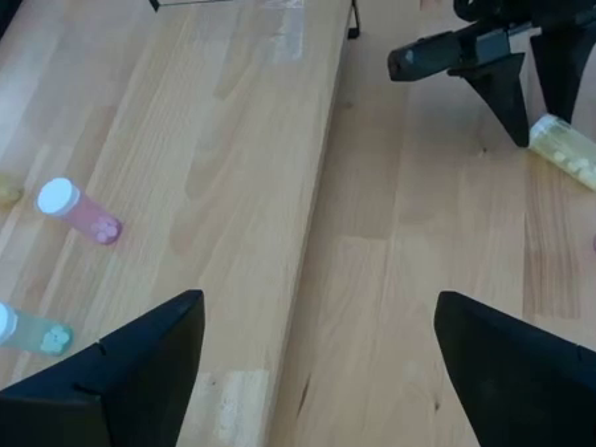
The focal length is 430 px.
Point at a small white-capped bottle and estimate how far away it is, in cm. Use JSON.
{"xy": [8, 329], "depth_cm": 25.8}
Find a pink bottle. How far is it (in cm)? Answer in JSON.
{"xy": [65, 203], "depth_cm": 28.3}
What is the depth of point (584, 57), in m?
0.289
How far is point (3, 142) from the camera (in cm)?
47.8
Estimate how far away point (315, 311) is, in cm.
32.3
